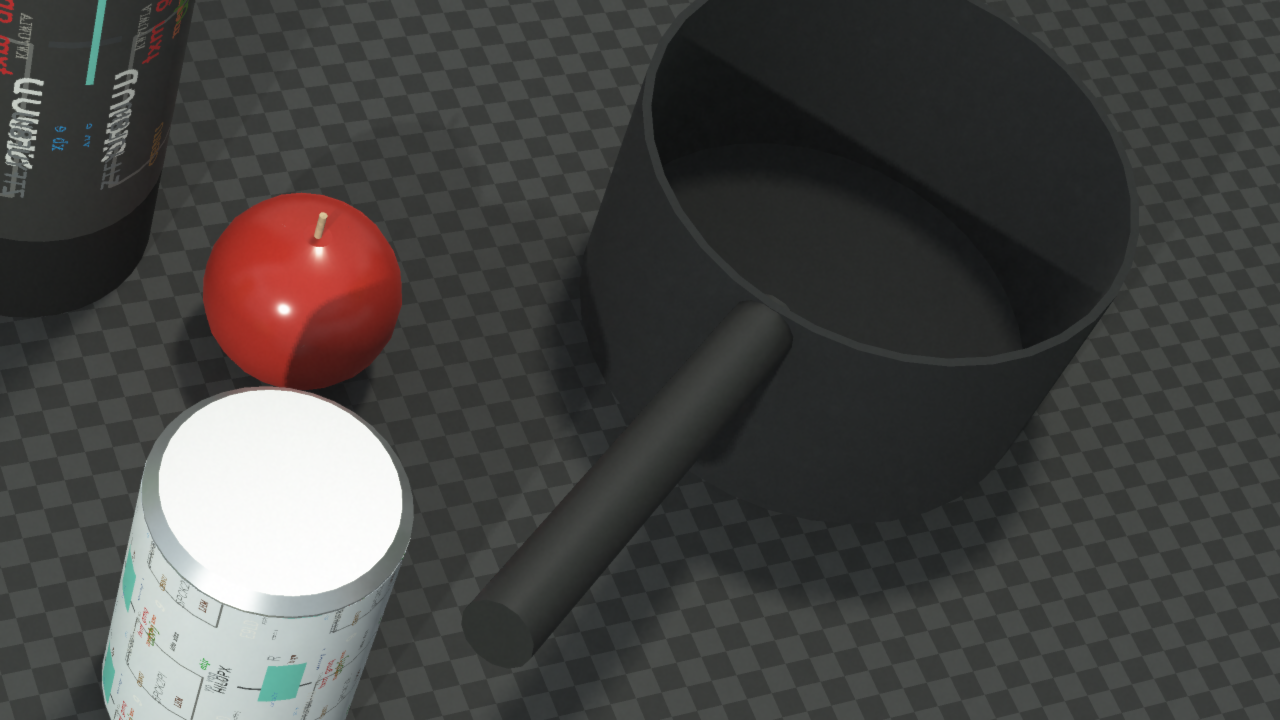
Where along the depth axis is the can near column 256, row 562, counting from the camera, in inches? Just the number. 29.1
The surface at column 691, row 232 or the surface at column 901, row 165, farther from camera? surface at column 901, row 165
What is the distance between the can near column 256, row 562 and the surface at column 235, row 384, measured point to point, in inches? Just the number. 6.9
Tell me the distance between the camera and the surface at column 424, row 524. Use inches. Just the number. 35.1
